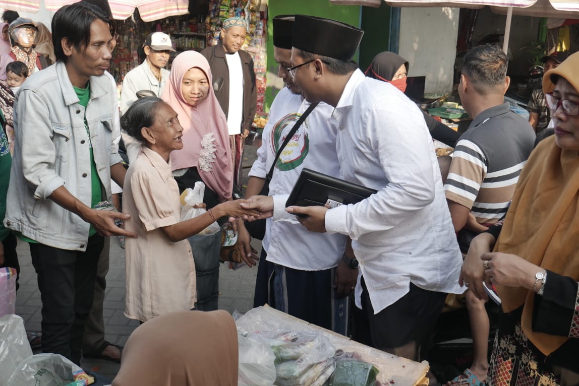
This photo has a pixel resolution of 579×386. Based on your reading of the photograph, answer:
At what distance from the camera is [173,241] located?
2.90m

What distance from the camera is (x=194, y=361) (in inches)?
58.7

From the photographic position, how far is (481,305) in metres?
3.02

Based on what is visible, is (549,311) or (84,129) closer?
(549,311)

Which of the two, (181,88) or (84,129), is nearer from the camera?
(84,129)

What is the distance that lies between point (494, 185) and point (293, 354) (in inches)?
58.0

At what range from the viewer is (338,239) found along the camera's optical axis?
9.37ft

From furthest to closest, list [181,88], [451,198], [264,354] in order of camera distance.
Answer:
[181,88]
[451,198]
[264,354]

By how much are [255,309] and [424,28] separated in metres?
8.03

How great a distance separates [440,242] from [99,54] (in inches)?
76.6

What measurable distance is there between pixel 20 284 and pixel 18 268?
46.7 inches

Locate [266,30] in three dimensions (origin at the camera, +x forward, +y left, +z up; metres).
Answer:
(9.02, 0.38, 2.68)

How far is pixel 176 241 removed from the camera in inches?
115

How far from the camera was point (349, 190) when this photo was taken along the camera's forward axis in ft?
7.71

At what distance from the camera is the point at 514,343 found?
79.5 inches

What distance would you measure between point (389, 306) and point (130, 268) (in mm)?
1407

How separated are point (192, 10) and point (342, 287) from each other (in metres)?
7.86

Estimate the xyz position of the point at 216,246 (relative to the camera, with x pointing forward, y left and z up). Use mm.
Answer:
(3262, 438, -317)

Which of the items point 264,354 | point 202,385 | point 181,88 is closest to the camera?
point 202,385

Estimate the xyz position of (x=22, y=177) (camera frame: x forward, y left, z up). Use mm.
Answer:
(2846, 1390, 83)

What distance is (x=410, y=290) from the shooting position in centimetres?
241

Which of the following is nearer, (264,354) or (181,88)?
(264,354)

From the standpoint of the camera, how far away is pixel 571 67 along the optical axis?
1723 mm
